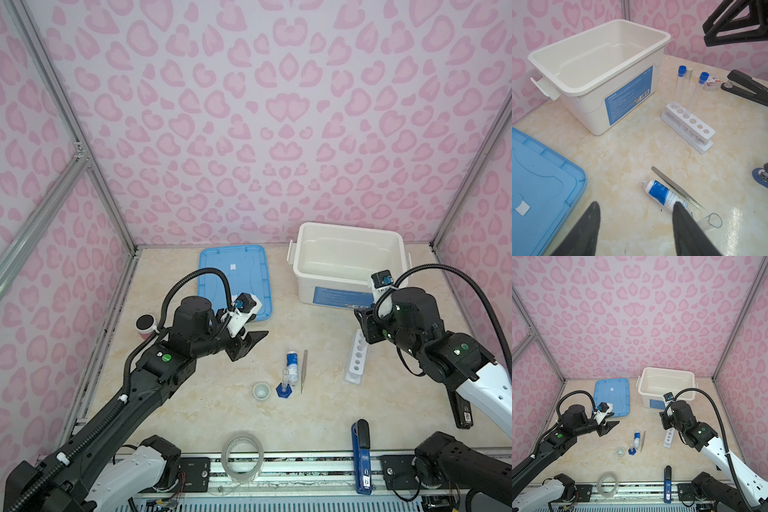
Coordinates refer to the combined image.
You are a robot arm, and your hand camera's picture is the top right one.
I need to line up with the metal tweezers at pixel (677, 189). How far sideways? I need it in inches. 4 in right.
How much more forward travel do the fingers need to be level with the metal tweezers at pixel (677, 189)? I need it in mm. 162 mm.
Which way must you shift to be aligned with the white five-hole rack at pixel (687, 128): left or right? Right.
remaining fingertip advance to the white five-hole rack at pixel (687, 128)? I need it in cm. 27 cm.
